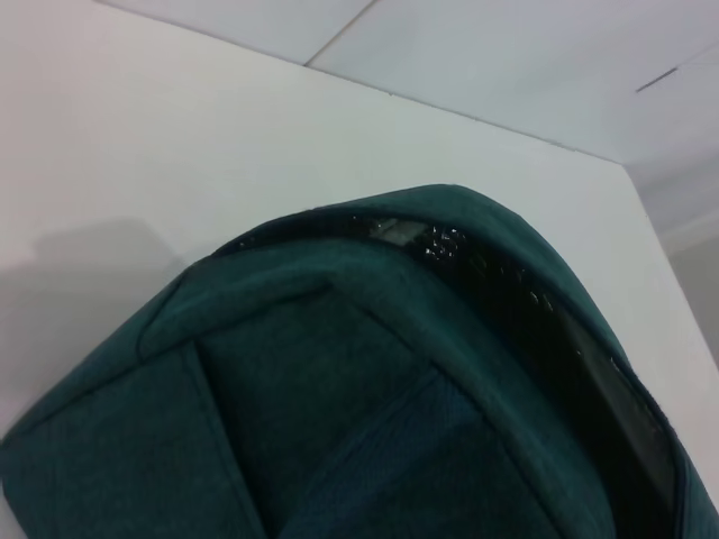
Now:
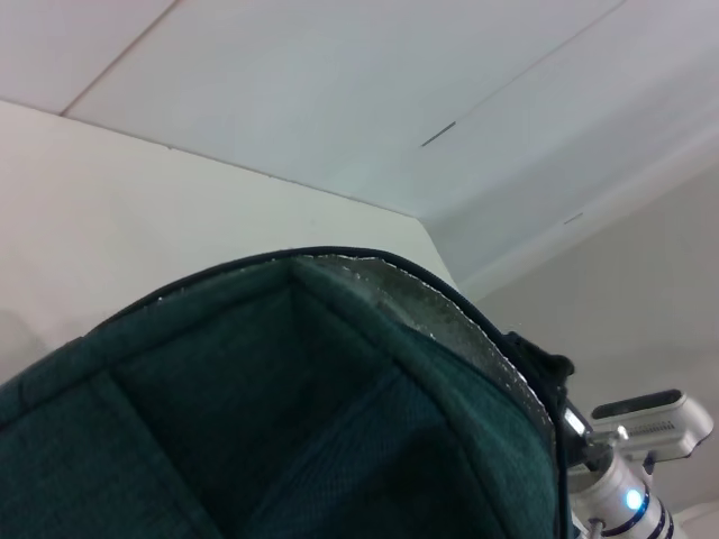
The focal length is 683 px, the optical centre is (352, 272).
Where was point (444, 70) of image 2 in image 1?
[670, 16]
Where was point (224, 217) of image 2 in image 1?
[432, 160]
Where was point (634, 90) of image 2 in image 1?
out of view
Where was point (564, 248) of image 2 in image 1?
out of view
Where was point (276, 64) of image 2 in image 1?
[498, 15]
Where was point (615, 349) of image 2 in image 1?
out of view
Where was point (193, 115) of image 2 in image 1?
[415, 64]
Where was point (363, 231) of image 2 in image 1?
[563, 177]
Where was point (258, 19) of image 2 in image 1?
out of view
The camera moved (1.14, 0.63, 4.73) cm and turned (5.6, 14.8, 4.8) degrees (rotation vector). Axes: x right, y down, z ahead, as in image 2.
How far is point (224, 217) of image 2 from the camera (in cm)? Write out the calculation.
In image 1: (432, 160)
Lens distortion: small
Corrected for the turn = (432, 160) rotated by (-5.6, -14.8, -4.8) degrees = (248, 229)
Disparity in x = 248 - 224 = 24 px
Pixels from centre = 248 - 352 = -104 px
Depth = (focal length * move right - pixels from centre * move ahead) / disparity = (683 * 1.14 - (-104) * 4.73) / 24 = (778.62 - (-491.92)) / 24 = 1270.54 / 24 = 52.9 cm
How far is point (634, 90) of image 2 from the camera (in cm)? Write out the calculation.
In image 1: out of view, so can't triangulate
Depth: about 83.9 cm
